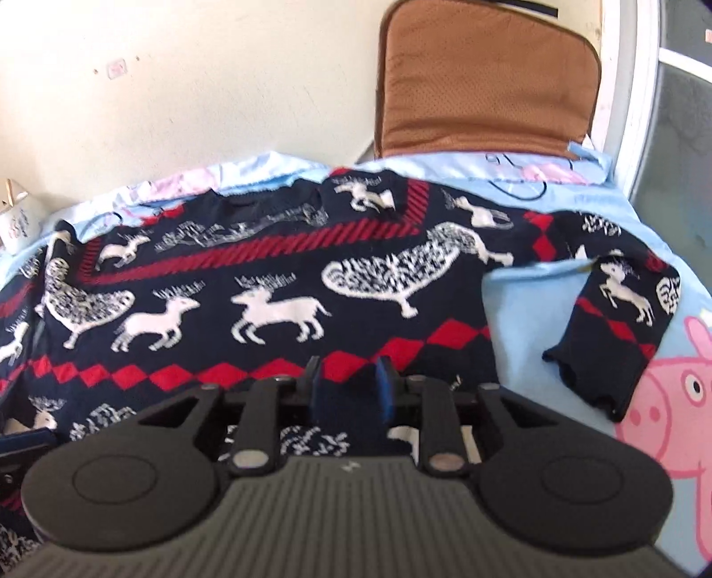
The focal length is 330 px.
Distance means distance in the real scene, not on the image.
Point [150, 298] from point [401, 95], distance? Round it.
37 cm.
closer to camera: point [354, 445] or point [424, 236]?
Point [354, 445].
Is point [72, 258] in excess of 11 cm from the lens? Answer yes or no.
Yes.
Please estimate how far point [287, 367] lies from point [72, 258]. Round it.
29 cm.
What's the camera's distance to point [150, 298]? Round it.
23 cm.
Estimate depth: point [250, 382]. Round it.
17 cm.
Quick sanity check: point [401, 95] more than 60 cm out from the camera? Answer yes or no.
No.
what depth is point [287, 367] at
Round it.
18 cm.
